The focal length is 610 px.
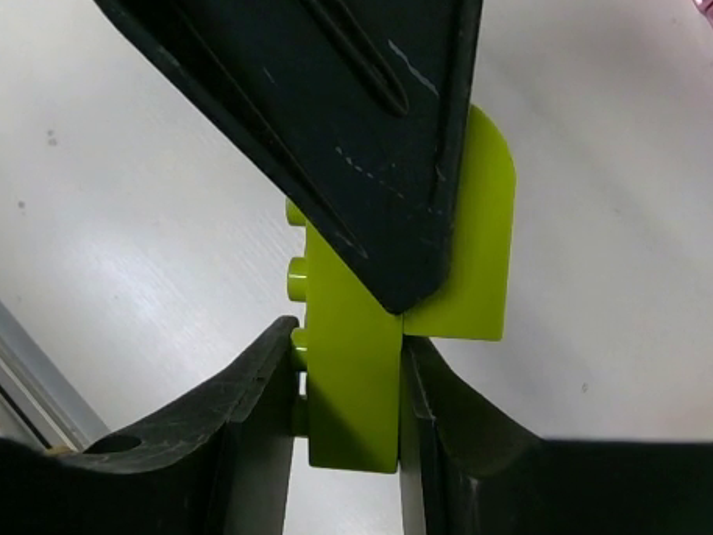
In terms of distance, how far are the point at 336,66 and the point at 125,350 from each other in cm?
27.2

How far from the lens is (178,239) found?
0.32 metres

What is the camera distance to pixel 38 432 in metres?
0.34

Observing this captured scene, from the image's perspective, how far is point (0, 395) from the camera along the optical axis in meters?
0.34

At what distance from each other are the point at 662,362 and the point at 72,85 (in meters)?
0.34

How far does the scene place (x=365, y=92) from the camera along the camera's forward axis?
0.10 metres

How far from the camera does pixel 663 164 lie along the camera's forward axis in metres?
0.29

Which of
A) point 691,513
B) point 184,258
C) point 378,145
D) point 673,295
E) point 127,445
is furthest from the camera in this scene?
point 184,258

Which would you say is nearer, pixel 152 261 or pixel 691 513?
pixel 691 513

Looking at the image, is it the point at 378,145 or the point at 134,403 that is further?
the point at 134,403

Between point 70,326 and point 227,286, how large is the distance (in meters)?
0.09

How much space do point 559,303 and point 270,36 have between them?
0.23 metres

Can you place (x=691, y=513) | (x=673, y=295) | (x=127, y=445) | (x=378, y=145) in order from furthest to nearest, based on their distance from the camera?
(x=673, y=295) > (x=378, y=145) > (x=127, y=445) > (x=691, y=513)

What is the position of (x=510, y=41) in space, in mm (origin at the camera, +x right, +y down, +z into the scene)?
(76, -112, 298)

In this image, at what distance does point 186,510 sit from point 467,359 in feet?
0.82

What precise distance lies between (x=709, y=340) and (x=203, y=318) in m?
0.25

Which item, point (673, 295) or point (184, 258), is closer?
point (673, 295)

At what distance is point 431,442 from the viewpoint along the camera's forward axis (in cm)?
7.8

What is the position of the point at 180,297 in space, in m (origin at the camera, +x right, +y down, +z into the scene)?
(-0.092, 0.015, 0.323)

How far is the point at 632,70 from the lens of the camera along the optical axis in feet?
0.95

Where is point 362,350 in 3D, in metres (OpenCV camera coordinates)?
(0.001, 0.016, 0.121)

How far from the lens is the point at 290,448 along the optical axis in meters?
0.13

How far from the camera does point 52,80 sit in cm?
33.4
